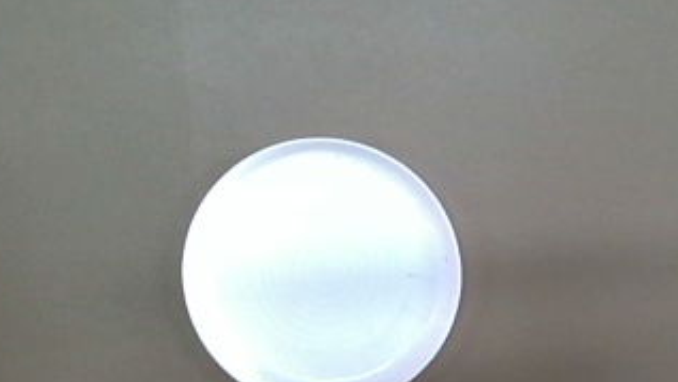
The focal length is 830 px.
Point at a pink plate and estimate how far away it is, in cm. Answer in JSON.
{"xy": [323, 274], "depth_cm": 56.7}
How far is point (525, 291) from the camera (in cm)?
58.2
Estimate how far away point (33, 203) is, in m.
0.549
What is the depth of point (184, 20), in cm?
53.1
